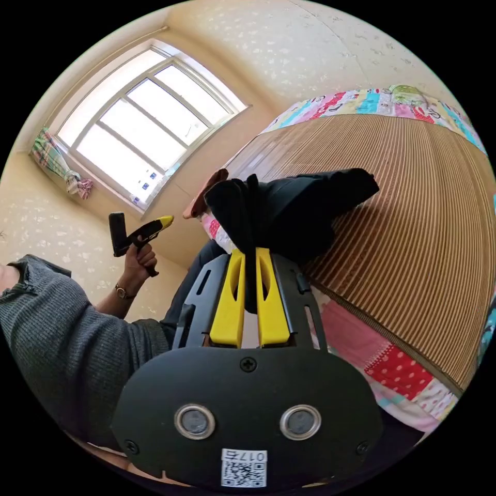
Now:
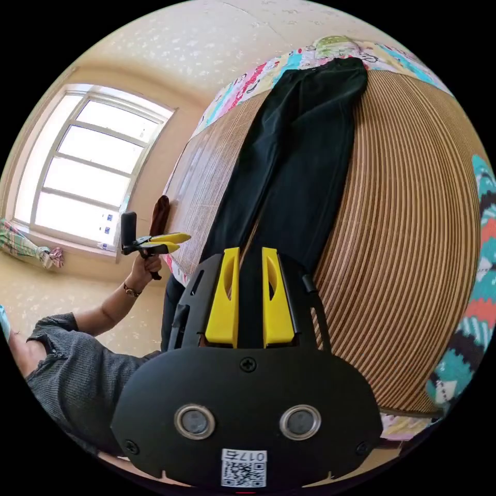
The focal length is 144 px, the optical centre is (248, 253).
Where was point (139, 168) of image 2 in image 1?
[198, 144]
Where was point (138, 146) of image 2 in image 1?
[204, 125]
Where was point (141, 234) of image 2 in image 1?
[176, 205]
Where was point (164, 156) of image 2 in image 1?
[225, 143]
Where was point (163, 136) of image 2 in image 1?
[231, 124]
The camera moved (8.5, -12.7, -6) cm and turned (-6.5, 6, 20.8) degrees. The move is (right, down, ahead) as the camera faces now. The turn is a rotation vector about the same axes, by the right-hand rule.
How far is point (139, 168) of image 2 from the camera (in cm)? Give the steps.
Same point in image 1: (198, 144)
Lens distortion: too large to triangulate
Estimated depth ≈ 109.1 cm
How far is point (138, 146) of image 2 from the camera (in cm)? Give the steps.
Same point in image 1: (204, 125)
Lens distortion: too large to triangulate
Estimated depth ≈ 106.1 cm
